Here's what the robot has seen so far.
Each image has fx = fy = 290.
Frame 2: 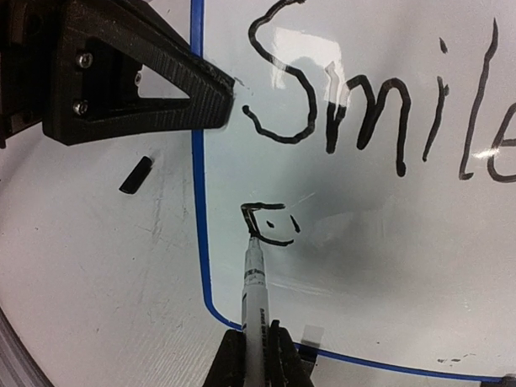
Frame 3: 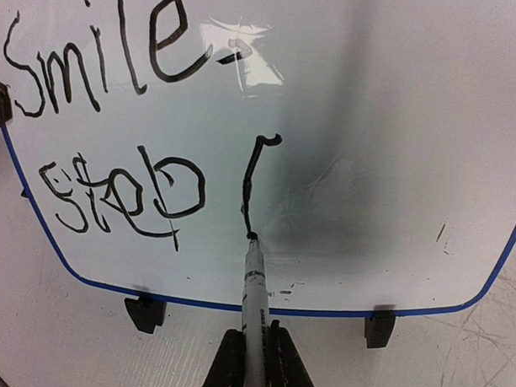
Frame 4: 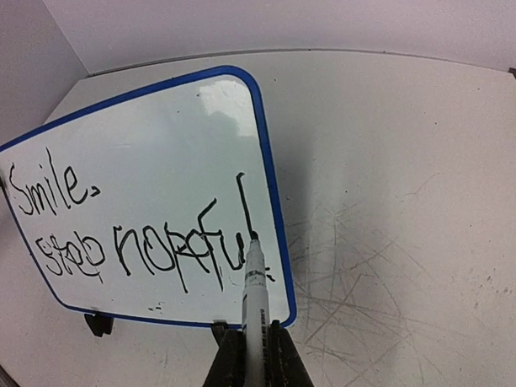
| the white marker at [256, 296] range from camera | 103 mm |
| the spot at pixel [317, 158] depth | 359 mm |
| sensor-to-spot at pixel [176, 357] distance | 260 mm |
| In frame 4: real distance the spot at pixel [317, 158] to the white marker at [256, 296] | 280 mm |
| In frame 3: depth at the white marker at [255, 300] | 101 mm |
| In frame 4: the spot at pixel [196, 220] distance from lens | 206 mm |
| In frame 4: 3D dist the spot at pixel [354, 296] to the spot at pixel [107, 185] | 242 mm |
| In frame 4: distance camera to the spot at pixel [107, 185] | 207 mm |
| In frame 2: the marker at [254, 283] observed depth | 109 mm |
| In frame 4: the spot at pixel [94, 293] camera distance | 266 mm |
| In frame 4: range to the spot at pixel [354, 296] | 260 mm |
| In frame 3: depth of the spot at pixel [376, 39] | 85 mm |
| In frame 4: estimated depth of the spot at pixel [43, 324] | 309 mm |
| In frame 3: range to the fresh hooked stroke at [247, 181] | 124 mm |
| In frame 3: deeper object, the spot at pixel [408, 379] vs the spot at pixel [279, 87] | The spot at pixel [408, 379] |
